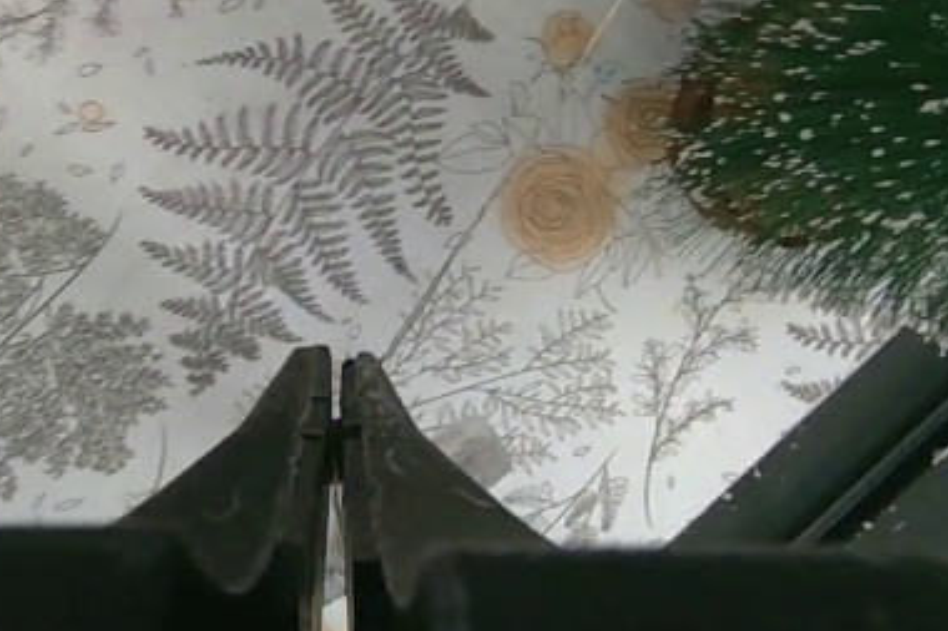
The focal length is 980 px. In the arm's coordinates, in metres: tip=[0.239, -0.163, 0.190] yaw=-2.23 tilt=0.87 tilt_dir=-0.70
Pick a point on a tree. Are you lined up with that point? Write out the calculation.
Tree: pixel (909, 113)
Going straight down, the gripper lands at: (311, 305)
Error right in the picture ≈ 0.111 m
Error up in the picture ≈ 0.046 m
Picture right, in the arm's axes = (cos(yaw), sin(yaw)) = (cos(-2.23), sin(-2.23)) = (-0.612, -0.790)
Picture up, in the arm's axes = (-sin(yaw), cos(yaw)) = (0.790, -0.612)
Move = error right × picture right + error up × picture up = 0.111 × (-0.612, -0.790) + 0.046 × (0.790, -0.612) = (-0.032, -0.116) m
Goal = tip + move = (0.239, -0.163) + (-0.032, -0.116) = (0.207, -0.279) m
Length of the move = √((-0.032)² + (-0.116)²) = 0.120 m
Lined up (within 0.02 m)? 0.120 ≥ 0.02, so no
